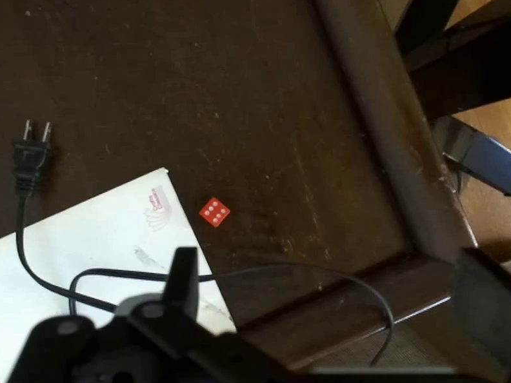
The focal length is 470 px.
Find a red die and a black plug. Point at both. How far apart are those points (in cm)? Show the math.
Red die: at (214, 211), depth ≈ 32.8 cm
Black plug: at (31, 149), depth ≈ 31.1 cm
Difference in the image plane ≈ 12.6 cm
Depth difference = 32.8 − 31.1 = 1.7 cm
Total distance = √(difference in the image plane² + depth difference²) = √(12.6² + 1.7²) = 12.7 cm
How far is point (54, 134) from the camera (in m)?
0.322
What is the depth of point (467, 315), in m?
0.150
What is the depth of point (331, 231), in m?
0.333
